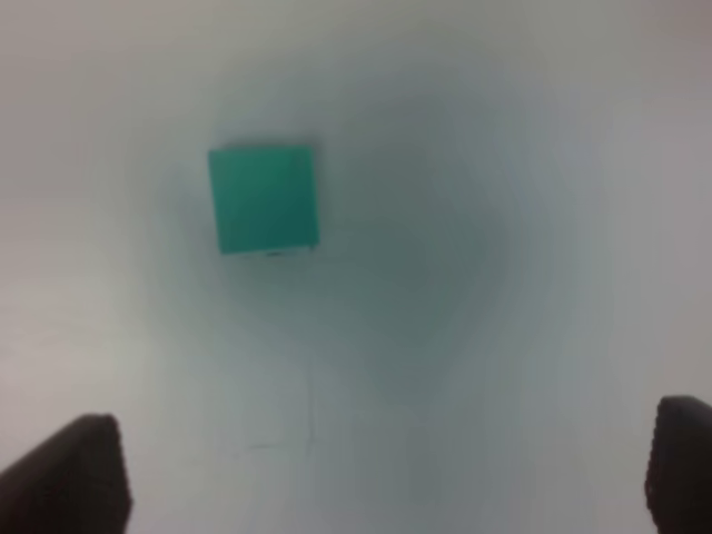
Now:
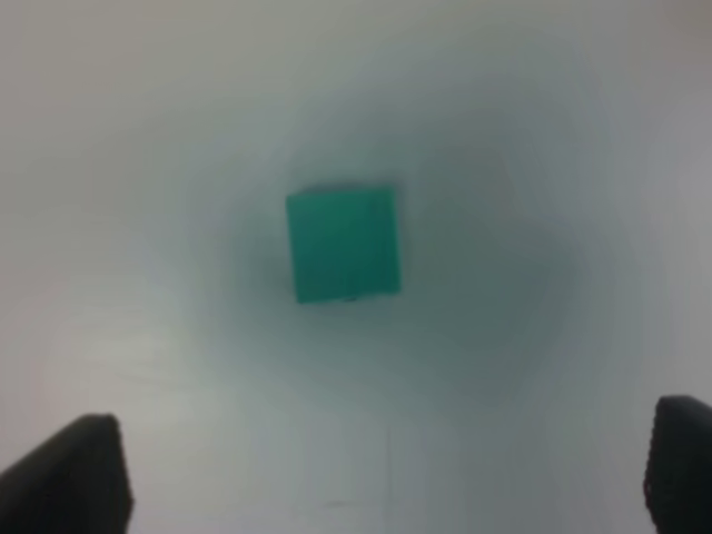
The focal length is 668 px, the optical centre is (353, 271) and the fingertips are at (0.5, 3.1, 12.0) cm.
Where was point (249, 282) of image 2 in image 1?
[172, 232]
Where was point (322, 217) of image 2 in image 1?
[242, 172]
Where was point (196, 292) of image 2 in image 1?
[118, 240]
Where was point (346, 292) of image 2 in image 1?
[267, 244]
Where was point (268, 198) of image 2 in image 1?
[190, 152]
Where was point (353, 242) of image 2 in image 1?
[274, 197]
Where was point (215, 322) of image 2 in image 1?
[137, 270]
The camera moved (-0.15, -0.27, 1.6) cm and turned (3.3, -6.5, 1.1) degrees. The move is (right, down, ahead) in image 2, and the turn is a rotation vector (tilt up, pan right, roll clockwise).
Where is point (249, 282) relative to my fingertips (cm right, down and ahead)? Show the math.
Same point in image 1: (172, 232)
Lens distortion: small
Without the rotation = (172, 232) rotated by (-3.3, 6.5, -1.1) degrees = (251, 274)
Parallax in y = 274 - 282 = -8 px, too small to triangulate
Estimated depth ≈ 28.7 cm
Right of the camera = (x - centre x) × depth / focal length = (249 - 353) × 28.7 / 668 = -4.5 cm
Down from the camera = (y - centre y) × depth / focal length = (282 - 271) × 28.7 / 668 = 0.5 cm
Offset = (right, down, depth) - fingertips = (-4.5, 0.5, 28.7) - (0.5, 3.1, 12.0) = (-5.0, -2.6, 16.7) cm
Between the fingers? no
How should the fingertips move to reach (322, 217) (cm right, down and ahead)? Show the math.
Same point in image 1: (242, 172)
Lens distortion: small
Without the rotation = (242, 172) rotated by (-3.3, 6.5, -1.1) degrees = (318, 213)
Parallax in x = 318 - 322 = -4 px, too small to triangulate
Estimated depth ≈ 25.0 cm
Right of the camera = (x - centre x) × depth / focal length = (322 - 353) × 25.0 / 668 = -1.2 cm
Down from the camera = (y - centre y) × depth / focal length = (217 - 271) × 25.0 / 668 = -2.0 cm
Offset = (right, down, depth) - fingertips = (-1.2, -2.0, 25.0) - (0.5, 3.1, 12.0) = (-1.7, -5.1, 13.0) cm
Between the fingers? no
